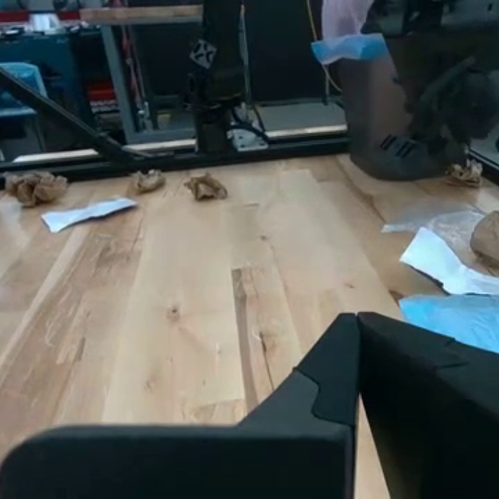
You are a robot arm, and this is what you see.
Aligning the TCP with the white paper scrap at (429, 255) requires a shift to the right.
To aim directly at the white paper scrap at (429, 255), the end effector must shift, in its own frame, down.
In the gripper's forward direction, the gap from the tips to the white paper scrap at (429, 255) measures 0.29 m.
